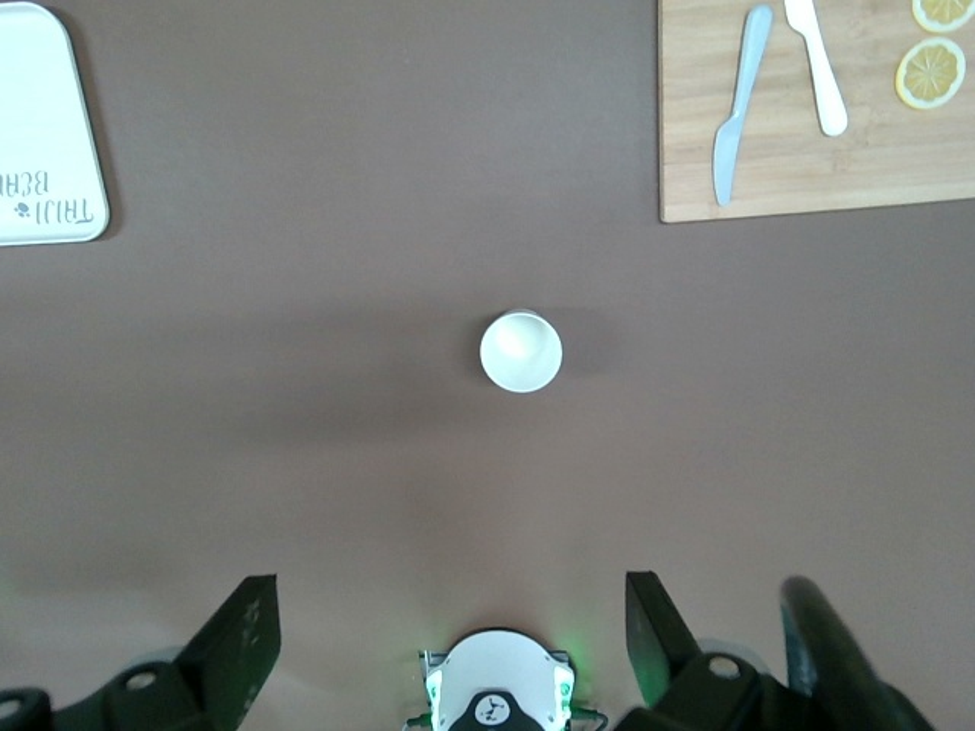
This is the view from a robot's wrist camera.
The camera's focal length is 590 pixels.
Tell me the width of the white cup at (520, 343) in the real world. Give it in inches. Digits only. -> 3.2
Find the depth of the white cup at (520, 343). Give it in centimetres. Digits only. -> 59.5
